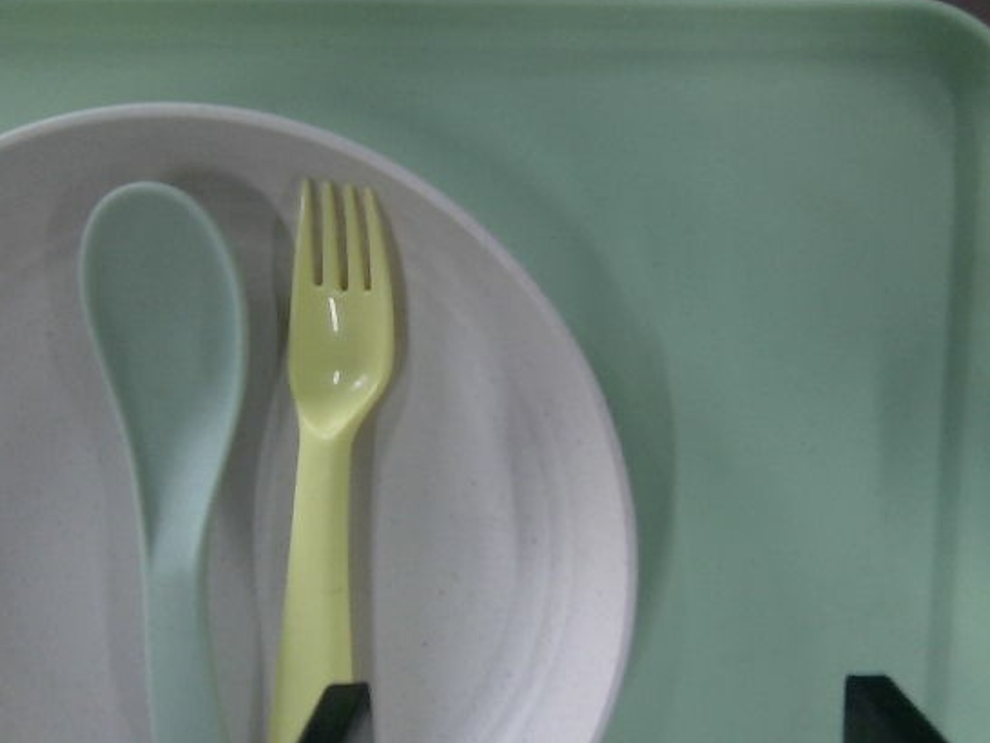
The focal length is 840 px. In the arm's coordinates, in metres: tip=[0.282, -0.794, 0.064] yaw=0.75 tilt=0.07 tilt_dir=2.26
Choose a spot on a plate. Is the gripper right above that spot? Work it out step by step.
Plate: at (497, 560)
Going straight down, the gripper lands at: (594, 653)
Offset right in the picture ≈ -0.023 m
Offset up in the picture ≈ 0.018 m
Picture right, in the arm's axes = (cos(yaw), sin(yaw)) = (cos(0.75), sin(0.75)) = (0.732, 0.682)
Picture up, in the arm's axes = (-sin(yaw), cos(yaw)) = (-0.682, 0.732)
Move = offset right × picture right + offset up × picture up = -0.023 × (0.732, 0.682) + 0.018 × (-0.682, 0.732) = (-0.029, -0.003) m
New position = tip + move = (0.282, -0.794) + (-0.029, -0.003) = (0.253, -0.797) m
Distance to move = √((-0.029)² + (-0.003)²) = 0.029 m
Lined up (within 0.02 m)? 0.029 ≥ 0.02, so no
